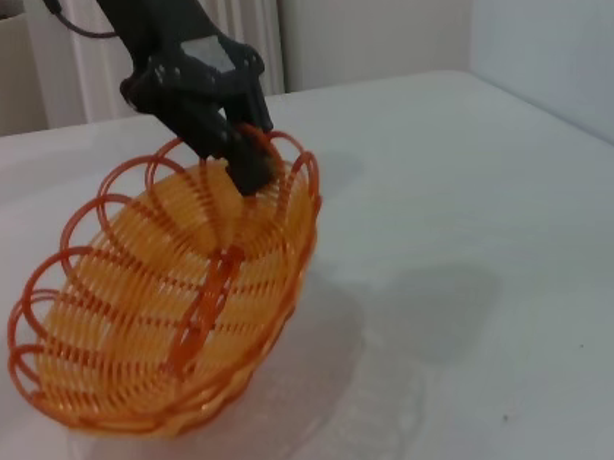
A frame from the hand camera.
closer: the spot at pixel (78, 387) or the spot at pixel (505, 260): the spot at pixel (78, 387)
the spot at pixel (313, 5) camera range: 164.8 cm
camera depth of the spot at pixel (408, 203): 59.2 cm
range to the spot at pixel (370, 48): 144.1 cm
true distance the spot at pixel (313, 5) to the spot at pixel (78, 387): 136.5 cm
